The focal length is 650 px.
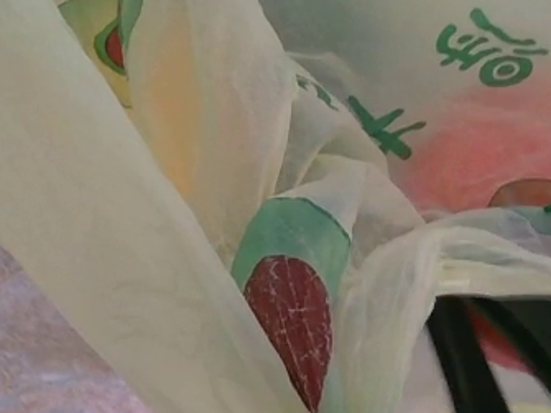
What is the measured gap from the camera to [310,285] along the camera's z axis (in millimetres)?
107

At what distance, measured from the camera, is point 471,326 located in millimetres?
132

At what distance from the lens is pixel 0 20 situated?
0.125 metres

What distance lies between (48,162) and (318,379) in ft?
0.206

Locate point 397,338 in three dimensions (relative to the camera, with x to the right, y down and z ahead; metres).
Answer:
(0.020, 0.021, 0.102)

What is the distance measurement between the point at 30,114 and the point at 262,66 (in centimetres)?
4.4

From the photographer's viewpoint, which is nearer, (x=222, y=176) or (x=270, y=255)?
(x=270, y=255)

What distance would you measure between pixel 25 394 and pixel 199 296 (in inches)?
5.85

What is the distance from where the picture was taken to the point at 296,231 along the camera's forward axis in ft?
0.368

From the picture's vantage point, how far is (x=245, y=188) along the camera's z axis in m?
0.128

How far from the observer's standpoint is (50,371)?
0.232m

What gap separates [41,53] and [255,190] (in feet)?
0.146

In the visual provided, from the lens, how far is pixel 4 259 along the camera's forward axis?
0.754ft

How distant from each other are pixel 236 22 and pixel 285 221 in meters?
0.047

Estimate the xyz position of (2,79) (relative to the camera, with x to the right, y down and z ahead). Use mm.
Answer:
(-48, -22, 125)

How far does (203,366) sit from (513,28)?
10.3 centimetres

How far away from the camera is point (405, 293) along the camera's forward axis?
10.7 centimetres

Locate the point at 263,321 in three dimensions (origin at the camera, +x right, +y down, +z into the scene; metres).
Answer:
(-0.002, 0.019, 0.106)

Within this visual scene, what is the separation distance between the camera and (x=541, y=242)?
0.119 meters
